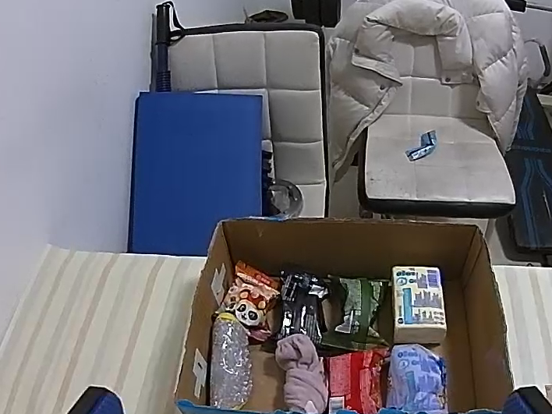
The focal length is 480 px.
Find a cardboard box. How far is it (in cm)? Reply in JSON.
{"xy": [490, 314], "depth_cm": 52.6}
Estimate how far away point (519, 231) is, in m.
1.57
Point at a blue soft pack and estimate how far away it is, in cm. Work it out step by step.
Location: (415, 377)
Edge pixels: (388, 380), (447, 380)
Apparent span = 447 - 388 = 59 px
Physical span ≈ 6.9 cm
Distance = focal length · physical span / apparent span = 480 · 6.9 / 59 = 56.1 cm
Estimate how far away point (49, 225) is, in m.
0.73
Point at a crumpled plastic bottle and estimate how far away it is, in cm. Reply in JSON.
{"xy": [228, 359], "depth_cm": 54.0}
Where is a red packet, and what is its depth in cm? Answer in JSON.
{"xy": [355, 382], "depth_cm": 52.7}
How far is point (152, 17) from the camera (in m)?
1.01
